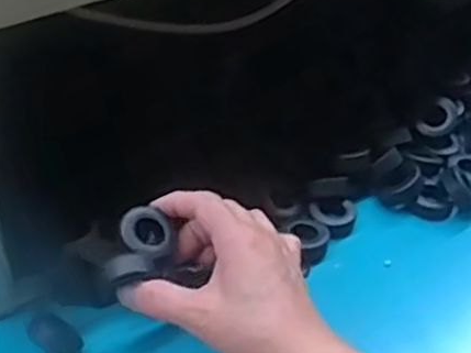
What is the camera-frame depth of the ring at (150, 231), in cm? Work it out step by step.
Edge pixels: (119, 231), (174, 231)
Physical size parallel to the image plane ≈ 3.4 cm
Size in the image = 174 - 119 = 55 px
Focal length ≈ 740 px
Depth = focal length × physical size / size in the image = 740 × 3.4 / 55 = 45.7 cm
